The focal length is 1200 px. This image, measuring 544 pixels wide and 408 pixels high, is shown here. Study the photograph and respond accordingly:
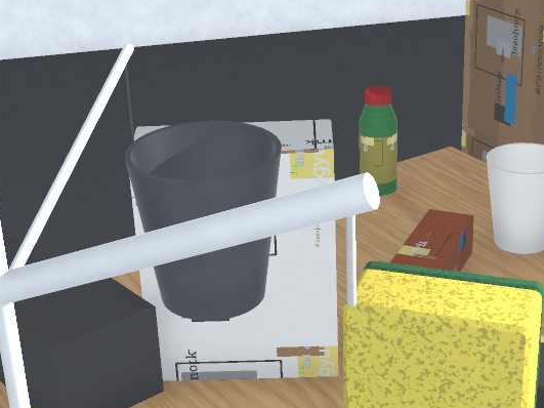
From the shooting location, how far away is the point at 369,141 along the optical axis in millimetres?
1359

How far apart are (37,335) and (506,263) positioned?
50.0 centimetres

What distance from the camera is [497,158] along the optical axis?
1256 millimetres

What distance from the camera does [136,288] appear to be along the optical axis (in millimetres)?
1213

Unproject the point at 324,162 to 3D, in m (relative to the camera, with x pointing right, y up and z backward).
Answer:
(0.042, 0.033, -0.966)

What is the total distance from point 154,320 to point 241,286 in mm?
401

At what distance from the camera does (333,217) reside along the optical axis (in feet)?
1.452

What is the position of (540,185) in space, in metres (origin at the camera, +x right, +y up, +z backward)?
(0.265, 0.019, -1.199)

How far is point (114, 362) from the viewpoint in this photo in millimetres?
998

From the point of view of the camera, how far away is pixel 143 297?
102.2cm

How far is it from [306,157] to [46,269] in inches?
19.21

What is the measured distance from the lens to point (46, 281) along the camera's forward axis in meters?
0.496

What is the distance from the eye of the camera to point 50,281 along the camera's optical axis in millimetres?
495

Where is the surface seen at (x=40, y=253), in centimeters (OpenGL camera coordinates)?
(-56.2, -12.0, -290.8)

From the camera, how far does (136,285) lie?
1.218 meters
